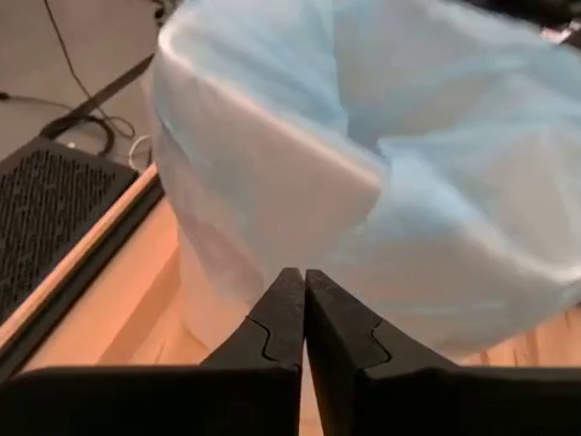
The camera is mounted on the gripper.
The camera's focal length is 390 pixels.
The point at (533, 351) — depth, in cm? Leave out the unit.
48
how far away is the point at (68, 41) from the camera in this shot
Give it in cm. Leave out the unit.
215
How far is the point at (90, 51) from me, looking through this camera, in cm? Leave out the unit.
213
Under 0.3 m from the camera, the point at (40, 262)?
no
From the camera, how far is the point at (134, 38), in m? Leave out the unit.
2.32
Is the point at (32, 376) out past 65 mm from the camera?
no
